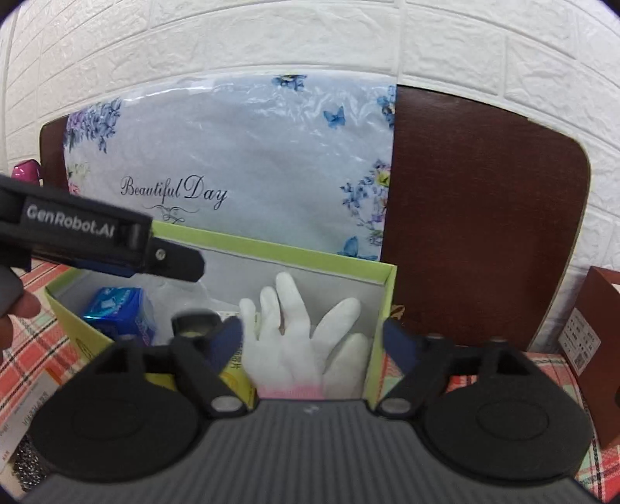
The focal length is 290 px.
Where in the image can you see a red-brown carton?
(597,349)

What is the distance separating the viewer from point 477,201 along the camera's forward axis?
0.717 feet

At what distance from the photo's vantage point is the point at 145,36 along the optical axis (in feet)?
0.79

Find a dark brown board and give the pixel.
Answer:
(484, 233)

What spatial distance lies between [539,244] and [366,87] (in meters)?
0.22

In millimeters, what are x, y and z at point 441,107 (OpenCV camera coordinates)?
(106, -118, 197)

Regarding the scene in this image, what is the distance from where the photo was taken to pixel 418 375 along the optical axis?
0.07 m

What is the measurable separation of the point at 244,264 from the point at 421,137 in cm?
19.9

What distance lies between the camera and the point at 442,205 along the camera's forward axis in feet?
0.75

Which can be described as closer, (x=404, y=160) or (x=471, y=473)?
(x=471, y=473)

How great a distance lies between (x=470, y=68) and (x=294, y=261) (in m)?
0.24

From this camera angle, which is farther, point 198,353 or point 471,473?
point 198,353

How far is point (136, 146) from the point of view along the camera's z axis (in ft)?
0.92

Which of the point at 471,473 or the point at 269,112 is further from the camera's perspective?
the point at 269,112

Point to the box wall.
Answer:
(382, 310)

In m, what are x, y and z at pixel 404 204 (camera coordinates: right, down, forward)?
(0.080, -0.041, 0.238)

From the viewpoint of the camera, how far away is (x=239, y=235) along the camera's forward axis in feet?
0.95

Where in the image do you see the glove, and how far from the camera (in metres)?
[295,341], 0.230 metres

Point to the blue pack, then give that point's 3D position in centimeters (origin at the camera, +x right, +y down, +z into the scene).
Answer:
(120,310), at (-16.8, 5.2, 21.0)

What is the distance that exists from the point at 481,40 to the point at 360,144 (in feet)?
0.53

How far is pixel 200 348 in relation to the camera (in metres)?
0.09

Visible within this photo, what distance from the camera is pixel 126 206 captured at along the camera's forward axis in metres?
0.32
